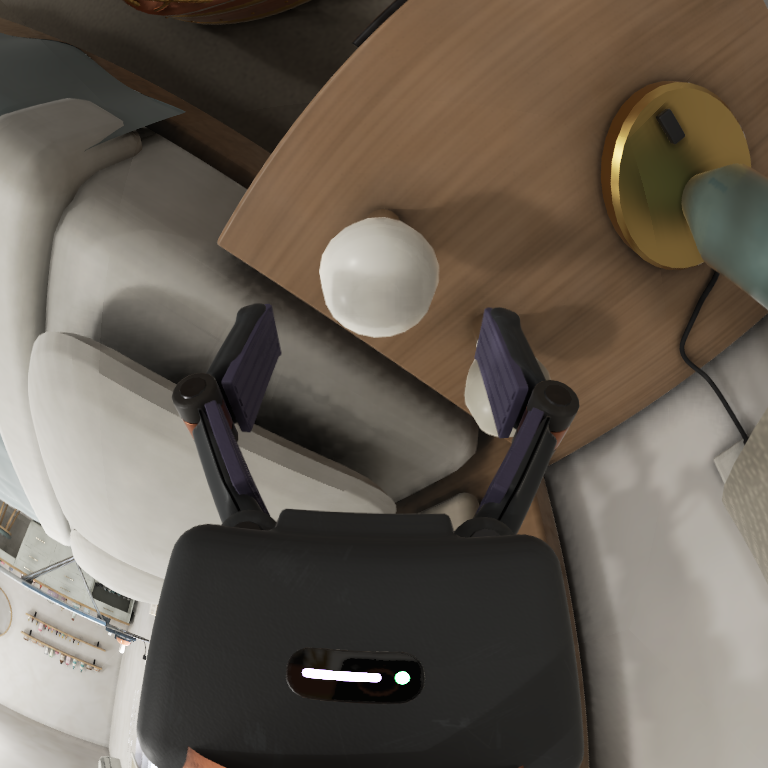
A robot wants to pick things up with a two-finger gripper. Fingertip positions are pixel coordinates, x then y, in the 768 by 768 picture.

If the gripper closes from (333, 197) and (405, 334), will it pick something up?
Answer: Yes

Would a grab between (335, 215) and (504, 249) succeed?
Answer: No

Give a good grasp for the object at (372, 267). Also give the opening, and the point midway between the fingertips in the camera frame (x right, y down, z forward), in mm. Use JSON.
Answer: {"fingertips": [[303, 263], [456, 275]], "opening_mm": 77, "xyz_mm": [-2, -58, 174]}

